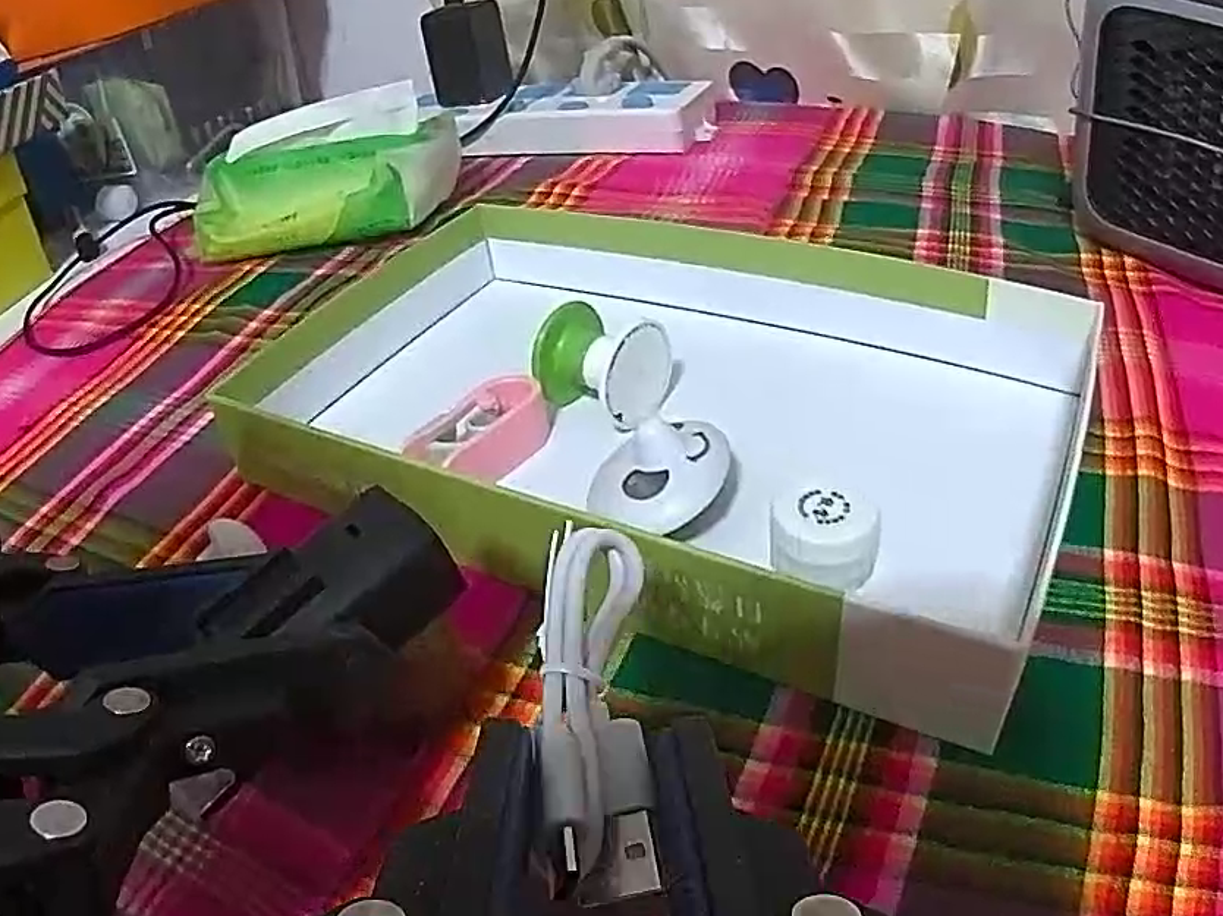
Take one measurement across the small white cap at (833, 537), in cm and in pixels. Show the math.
Physical size ~ 2.6 cm
Opposite edges: (770, 521), (877, 548)
Apparent size = sqrt((877 - 770)**2 + (548 - 521)**2) = 110 px
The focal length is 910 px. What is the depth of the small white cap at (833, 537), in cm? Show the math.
Depth = focal length * physical size / apparent size = 910 * 2.6 / 110 = 21.5 cm
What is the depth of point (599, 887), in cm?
11.4
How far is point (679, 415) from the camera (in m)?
0.28
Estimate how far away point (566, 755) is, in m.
0.12
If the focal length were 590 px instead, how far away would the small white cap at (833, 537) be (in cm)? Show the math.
Depth = focal length * physical size / apparent size = 590 * 2.6 / 110 = 13.9 cm
